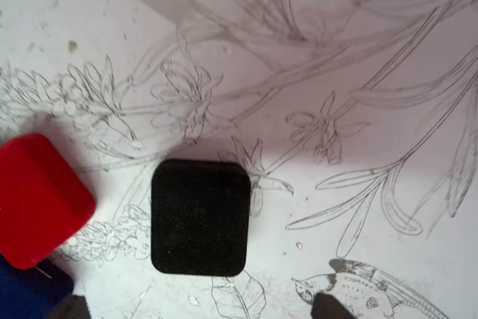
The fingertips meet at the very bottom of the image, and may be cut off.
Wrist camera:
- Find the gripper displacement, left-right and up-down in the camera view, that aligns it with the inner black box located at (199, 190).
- Left 0.1 centimeters / up 0.5 centimeters
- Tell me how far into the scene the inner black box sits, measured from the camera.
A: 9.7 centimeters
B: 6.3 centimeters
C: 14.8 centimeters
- C
